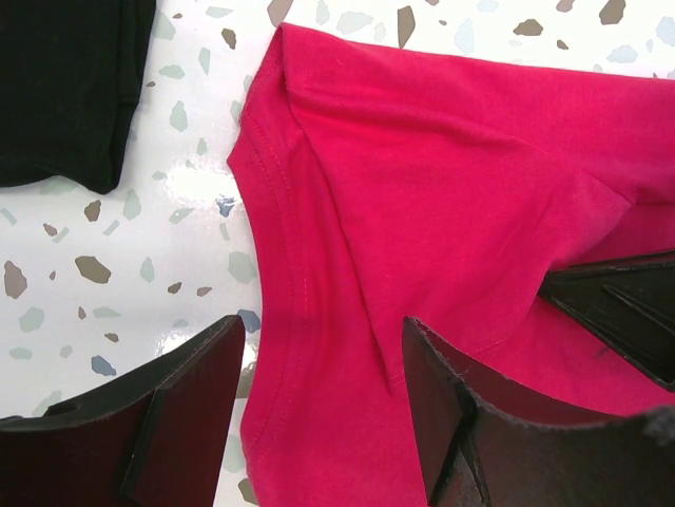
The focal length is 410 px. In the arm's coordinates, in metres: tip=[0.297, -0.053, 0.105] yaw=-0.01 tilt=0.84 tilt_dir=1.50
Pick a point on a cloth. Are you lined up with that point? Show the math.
Cloth: pixel (413, 184)
Where the gripper would land if lowered straight down: (317, 298)
Offset right in the picture ~ 0.056 m
Offset up in the picture ~ 0.067 m
Picture right, in the arm's axes = (cos(yaw), sin(yaw)) = (cos(-0.01), sin(-0.01)) = (1.000, -0.010)
Picture up, in the arm's axes = (-sin(yaw), cos(yaw)) = (0.010, 1.000)
Move = offset right * picture right + offset up * picture up = 0.056 * (1.000, -0.010) + 0.067 * (0.010, 1.000) = (0.057, 0.066) m
Goal = tip + move = (0.297, -0.053) + (0.057, 0.066) = (0.354, 0.013) m
Length of the move = sqrt(0.057**2 + 0.066**2) = 0.087 m
Lined up (within 0.02 m)? 0.087 >= 0.02, so no
